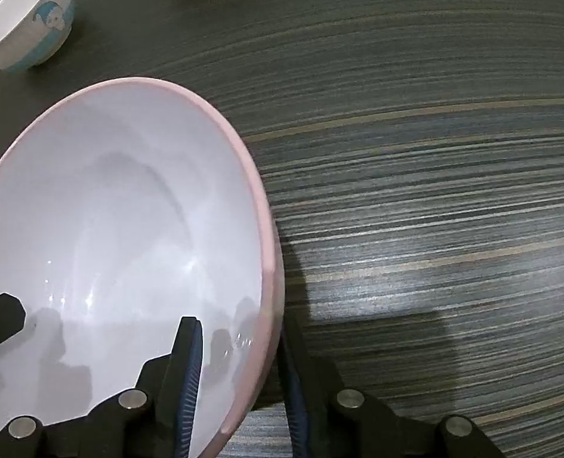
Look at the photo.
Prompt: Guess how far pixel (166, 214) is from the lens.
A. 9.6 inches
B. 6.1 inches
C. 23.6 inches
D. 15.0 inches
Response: B

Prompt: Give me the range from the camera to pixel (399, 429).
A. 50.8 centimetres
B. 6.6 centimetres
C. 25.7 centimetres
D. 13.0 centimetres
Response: B

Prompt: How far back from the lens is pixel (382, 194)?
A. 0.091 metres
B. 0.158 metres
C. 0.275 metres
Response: B

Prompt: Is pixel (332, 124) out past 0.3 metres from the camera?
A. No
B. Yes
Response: A

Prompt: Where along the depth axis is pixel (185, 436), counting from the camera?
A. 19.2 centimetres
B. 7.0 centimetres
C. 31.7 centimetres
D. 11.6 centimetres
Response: B

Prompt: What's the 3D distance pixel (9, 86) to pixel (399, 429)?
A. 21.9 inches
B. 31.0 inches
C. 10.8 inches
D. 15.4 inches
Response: D

